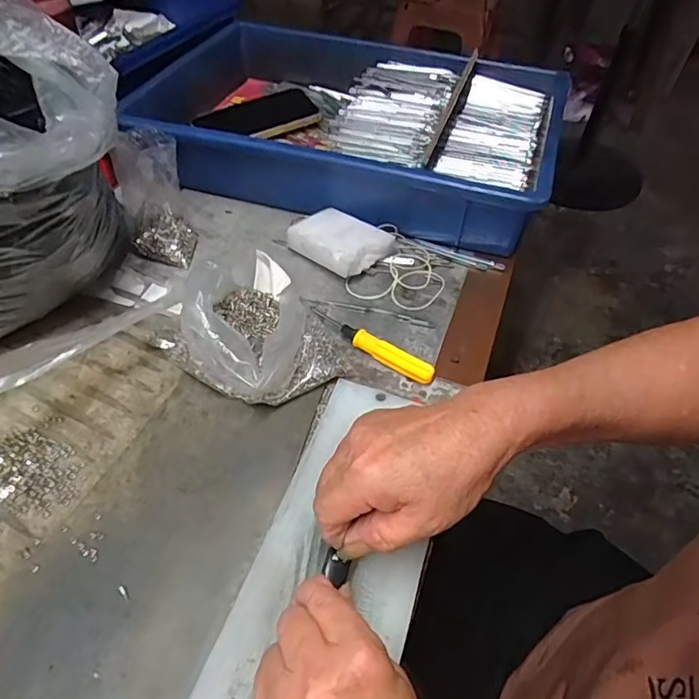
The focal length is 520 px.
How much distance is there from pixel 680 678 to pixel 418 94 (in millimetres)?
568

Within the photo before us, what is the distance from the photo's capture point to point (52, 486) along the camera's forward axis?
0.338m

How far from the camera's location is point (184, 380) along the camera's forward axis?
394mm

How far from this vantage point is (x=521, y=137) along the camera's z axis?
1.789ft

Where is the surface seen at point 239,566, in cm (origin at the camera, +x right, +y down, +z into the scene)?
(-6.5, 12.8, 31.0)

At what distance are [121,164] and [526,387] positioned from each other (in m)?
0.393

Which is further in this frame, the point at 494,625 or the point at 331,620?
the point at 494,625

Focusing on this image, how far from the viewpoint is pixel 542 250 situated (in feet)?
4.976

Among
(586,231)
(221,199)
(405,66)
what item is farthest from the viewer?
(586,231)

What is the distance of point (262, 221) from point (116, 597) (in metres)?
0.362

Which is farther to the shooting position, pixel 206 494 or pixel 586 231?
pixel 586 231

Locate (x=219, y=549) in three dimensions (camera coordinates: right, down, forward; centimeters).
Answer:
(-7.8, 12.1, 31.6)

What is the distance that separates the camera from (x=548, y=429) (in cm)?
27.1

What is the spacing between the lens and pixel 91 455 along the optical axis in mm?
354

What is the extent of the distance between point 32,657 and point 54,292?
0.237 m

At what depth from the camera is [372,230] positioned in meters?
0.483

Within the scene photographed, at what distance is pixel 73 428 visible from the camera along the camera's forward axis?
1.199 feet

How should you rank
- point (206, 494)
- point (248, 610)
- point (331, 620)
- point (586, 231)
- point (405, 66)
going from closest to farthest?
point (331, 620)
point (248, 610)
point (206, 494)
point (405, 66)
point (586, 231)

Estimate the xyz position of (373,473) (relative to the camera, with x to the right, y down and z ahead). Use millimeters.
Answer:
(11, 59, 249)

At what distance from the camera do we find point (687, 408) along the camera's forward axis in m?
0.291

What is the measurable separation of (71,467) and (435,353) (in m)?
0.274

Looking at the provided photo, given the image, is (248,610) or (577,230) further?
(577,230)

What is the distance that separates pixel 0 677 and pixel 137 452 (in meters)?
0.136
